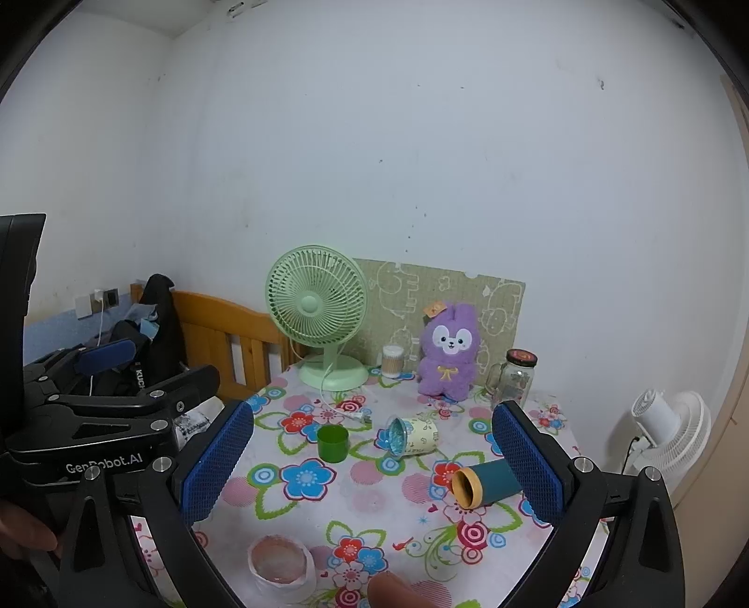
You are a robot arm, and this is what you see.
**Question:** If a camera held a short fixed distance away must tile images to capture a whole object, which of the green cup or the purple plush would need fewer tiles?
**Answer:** the green cup

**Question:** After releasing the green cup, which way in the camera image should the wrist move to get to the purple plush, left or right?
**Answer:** right

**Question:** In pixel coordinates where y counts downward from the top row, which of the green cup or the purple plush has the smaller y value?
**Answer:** the purple plush

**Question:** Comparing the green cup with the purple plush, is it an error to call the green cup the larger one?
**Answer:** yes

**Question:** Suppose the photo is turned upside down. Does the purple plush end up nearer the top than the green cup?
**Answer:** no

